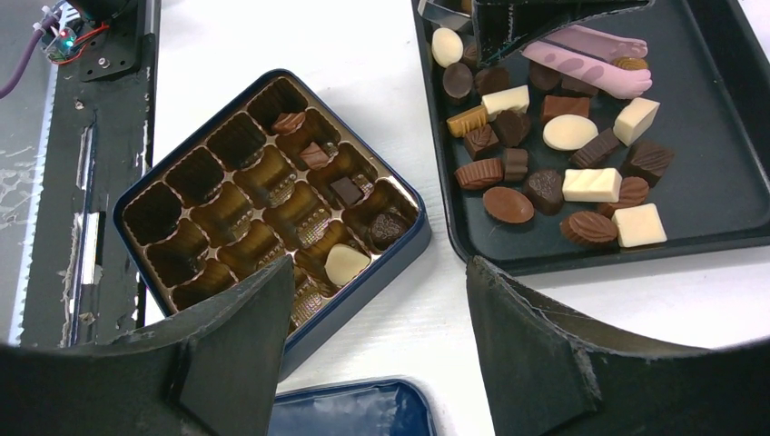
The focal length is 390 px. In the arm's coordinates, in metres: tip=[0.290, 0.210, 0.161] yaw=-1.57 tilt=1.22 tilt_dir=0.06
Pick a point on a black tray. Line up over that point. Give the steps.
Black tray: at (706, 59)
Spot straight below the gripper: (414, 307)
Gap right in the picture ~ 0.239 m
Gap up in the picture ~ 0.189 m
Picture right, in the arm's axes = (cos(yaw), sin(yaw)) = (cos(-1.57), sin(-1.57)) = (0.001, -1.000)
Picture up, in the arm's axes = (-sin(yaw), cos(yaw)) = (1.000, 0.001)
Move = gap right * picture right + gap up * picture up = 0.239 * (0.001, -1.000) + 0.189 * (1.000, 0.001) = (0.189, -0.239) m
New position = tip + move = (0.290, 0.210) + (0.189, -0.239) = (0.479, -0.029) m
Length of the move = sqrt(0.189**2 + (-0.239)**2) = 0.305 m
Lined up before the move (within 0.02 m)? 0.305 >= 0.02, so no
